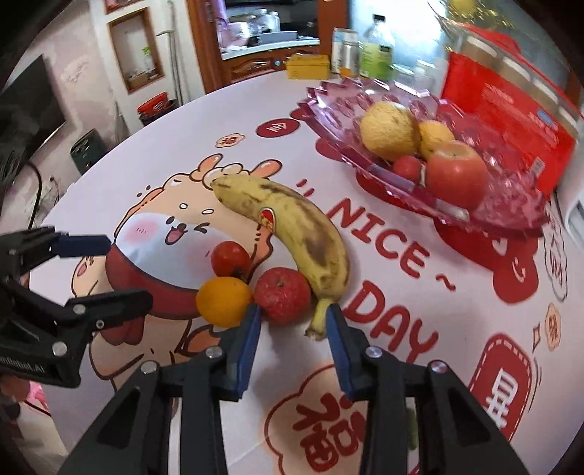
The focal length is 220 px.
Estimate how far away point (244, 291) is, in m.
0.12
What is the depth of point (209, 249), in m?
0.17
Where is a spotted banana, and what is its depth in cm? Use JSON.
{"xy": [292, 227], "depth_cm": 13.7}
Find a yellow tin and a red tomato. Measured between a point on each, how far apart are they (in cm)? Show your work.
Yellow tin: pixel (307, 68), depth ~ 38.6 cm
Red tomato: pixel (230, 258), depth ~ 13.6 cm
Gap in the image plane ~ 43.3 cm
Depth gap = 38.6 - 13.6 = 25.0 cm
Total distance = sqrt(gap in the image plane**2 + depth gap**2) = sqrt(43.3**2 + 25.0**2) = 50.0 cm
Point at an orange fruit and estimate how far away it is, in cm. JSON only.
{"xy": [223, 301], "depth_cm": 11.7}
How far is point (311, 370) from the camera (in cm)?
11.9
